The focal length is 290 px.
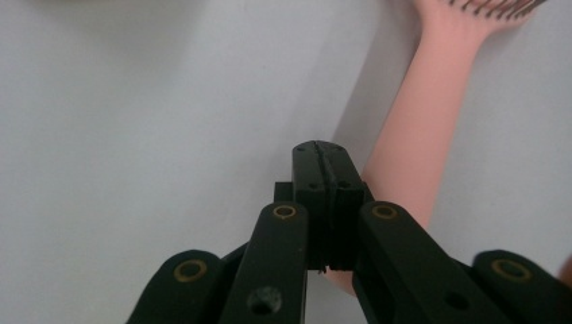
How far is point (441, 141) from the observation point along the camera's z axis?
0.349 ft

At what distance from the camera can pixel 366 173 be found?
0.327 ft

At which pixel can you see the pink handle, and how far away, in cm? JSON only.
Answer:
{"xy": [413, 149], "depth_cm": 9.9}

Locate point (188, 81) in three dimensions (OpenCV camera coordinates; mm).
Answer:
(-40, -33, 121)

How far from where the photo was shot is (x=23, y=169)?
11.6cm

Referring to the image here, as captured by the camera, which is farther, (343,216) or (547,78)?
(547,78)

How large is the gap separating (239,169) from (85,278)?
7.4 centimetres

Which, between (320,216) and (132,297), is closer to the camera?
(320,216)

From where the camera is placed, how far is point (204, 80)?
0.121 metres

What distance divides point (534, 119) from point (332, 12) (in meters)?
0.100

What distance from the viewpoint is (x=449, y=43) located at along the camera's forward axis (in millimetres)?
107

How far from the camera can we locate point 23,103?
0.118m

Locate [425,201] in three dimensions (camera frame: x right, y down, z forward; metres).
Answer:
(0.045, 0.013, 0.093)

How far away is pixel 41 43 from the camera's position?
0.119 m

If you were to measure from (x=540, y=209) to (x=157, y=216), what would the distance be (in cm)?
16.1

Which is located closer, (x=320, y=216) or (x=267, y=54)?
(x=320, y=216)

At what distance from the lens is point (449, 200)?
12.3 cm
